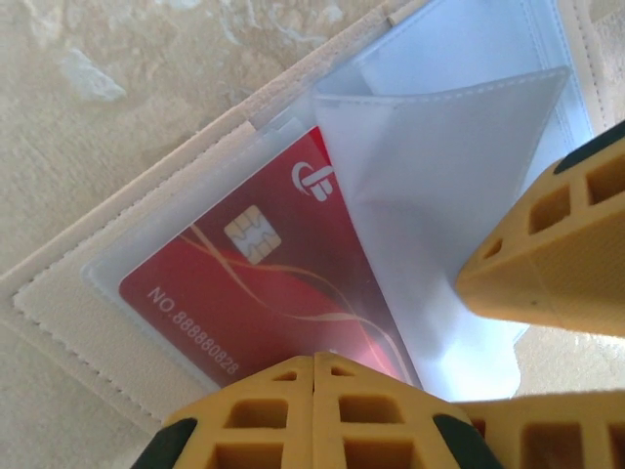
The nearer to the camera, of the beige backing located at (60, 308) and the card holder located at (439, 194), is the beige backing.
Looking through the camera, the spot at pixel (267, 405) is about 7.3 centimetres away.
The distance from the card holder located at (439, 194) to the beige backing located at (60, 308) is 9.2 centimetres.
The distance from the camera to the credit card located at (254, 283) is 8.9 centimetres.
In this image, the depth of the spot at pixel (337, 302) is roughly 9.6 centimetres.
Seen from the camera, the spot at pixel (252, 158) lies at a depth of 8.6 centimetres.
Seen from the camera, of the spot at pixel (541, 269) and the spot at pixel (482, 388) the further one is the spot at pixel (482, 388).
The spot at pixel (497, 233) is at a depth of 9.4 centimetres.
